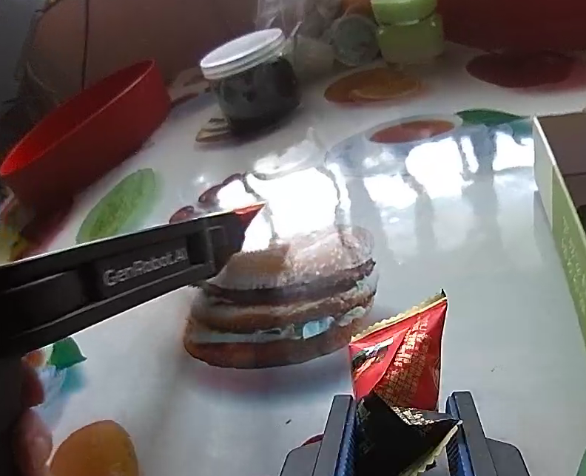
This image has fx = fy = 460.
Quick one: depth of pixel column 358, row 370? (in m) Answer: ~0.126 m.
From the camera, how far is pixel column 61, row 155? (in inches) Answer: ~15.4 in.
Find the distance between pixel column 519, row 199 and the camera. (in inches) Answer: ~7.6 in.
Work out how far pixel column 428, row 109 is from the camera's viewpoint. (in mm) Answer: ~285 mm.
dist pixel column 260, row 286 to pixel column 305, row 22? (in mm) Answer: ~273 mm.
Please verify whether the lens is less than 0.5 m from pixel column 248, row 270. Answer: Yep.
